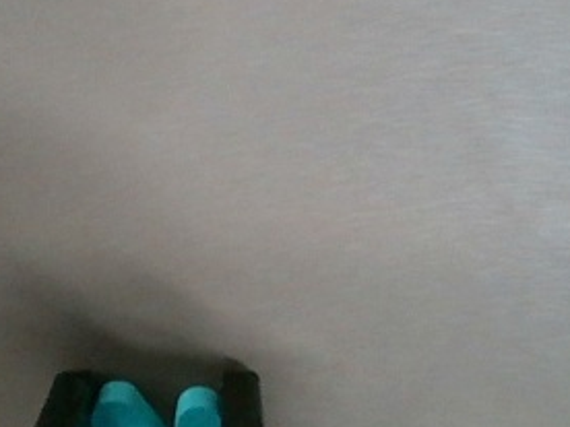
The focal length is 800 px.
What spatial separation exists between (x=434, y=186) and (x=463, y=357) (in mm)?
36

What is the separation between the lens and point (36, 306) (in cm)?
16.0

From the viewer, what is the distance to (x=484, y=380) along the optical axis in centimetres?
17.2

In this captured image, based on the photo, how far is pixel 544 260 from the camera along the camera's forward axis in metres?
0.17

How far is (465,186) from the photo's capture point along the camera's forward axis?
16.5 cm

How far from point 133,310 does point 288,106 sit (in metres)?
0.05

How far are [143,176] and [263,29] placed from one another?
0.04 meters

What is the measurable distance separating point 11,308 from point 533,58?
116 millimetres

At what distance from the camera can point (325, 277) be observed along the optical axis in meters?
0.17

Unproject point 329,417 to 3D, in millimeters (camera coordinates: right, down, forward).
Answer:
(9, 41, 170)

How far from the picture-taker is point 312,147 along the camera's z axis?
0.525ft

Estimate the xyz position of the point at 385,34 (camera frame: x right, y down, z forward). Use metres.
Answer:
(0.020, -0.036, 0.157)

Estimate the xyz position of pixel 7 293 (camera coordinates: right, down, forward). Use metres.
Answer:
(-0.056, 0.016, 0.159)

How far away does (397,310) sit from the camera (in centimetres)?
16.8

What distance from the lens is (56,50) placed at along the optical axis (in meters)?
0.15

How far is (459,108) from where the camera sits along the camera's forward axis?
6.36 inches

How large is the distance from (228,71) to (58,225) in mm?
46

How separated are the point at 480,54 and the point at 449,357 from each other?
0.203 feet
